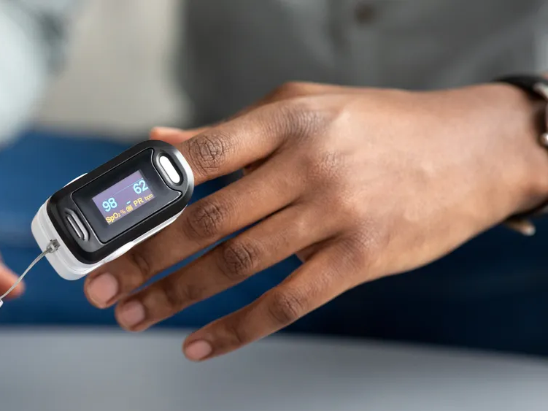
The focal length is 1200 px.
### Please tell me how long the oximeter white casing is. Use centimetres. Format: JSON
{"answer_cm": 5.5}

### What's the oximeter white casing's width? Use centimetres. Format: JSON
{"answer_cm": 2.8}

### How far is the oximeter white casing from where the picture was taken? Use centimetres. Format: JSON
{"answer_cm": 38.9}

